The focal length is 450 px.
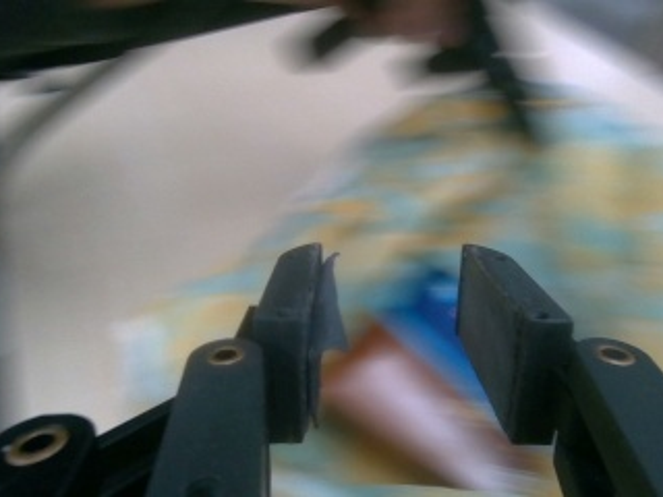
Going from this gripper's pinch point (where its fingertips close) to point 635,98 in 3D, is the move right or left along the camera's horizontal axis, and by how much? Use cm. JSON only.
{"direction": "right", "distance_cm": 28.7}

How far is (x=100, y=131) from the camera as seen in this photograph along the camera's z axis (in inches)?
14.88

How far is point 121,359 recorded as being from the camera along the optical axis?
0.262 meters

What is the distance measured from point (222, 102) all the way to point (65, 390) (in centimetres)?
26.3

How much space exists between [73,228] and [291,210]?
151 millimetres

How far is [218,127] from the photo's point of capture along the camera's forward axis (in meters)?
0.385

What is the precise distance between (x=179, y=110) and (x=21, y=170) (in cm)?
12.8

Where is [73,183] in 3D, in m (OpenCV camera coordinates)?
(-0.193, -0.049, 0.343)

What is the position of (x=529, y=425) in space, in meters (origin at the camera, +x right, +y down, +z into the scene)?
(0.033, 0.029, 0.073)

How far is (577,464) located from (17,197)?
38.4cm

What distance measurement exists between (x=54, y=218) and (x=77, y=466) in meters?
0.319

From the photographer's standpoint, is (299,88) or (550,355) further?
(299,88)

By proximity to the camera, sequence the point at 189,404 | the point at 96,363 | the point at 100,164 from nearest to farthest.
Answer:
the point at 189,404
the point at 96,363
the point at 100,164

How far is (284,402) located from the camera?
7.3cm

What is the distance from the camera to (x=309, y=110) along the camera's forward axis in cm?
40.2

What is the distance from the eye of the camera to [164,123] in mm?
386

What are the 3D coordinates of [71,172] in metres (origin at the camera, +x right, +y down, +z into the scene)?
(-0.198, -0.058, 0.350)

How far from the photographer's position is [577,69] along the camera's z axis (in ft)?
1.495

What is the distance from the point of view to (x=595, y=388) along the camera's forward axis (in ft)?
0.194

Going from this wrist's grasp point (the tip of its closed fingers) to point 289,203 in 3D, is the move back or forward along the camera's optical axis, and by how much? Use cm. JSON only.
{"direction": "forward", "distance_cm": 22.4}

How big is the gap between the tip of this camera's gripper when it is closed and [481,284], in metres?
0.029

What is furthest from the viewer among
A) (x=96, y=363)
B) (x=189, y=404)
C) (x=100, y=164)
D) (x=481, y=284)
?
(x=100, y=164)

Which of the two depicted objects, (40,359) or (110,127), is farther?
(110,127)

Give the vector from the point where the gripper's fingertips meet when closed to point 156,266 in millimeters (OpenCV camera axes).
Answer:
(-129, 5, 191)

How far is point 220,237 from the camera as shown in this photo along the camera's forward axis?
318 mm

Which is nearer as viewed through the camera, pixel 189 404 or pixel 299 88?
pixel 189 404

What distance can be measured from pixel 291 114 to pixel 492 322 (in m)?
0.349
